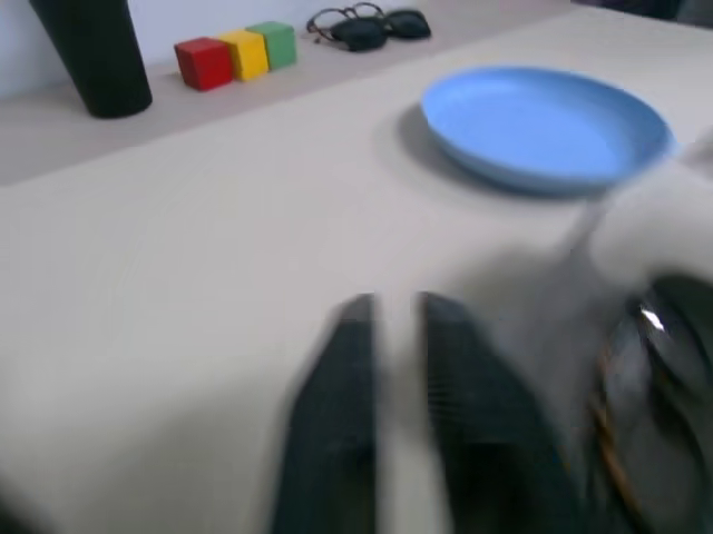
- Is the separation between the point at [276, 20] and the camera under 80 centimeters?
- yes
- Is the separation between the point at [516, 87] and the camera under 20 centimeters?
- no
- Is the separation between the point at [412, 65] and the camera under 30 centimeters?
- no
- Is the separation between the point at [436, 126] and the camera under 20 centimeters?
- no
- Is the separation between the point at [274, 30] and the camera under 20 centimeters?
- no
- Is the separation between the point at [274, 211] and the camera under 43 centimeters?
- yes
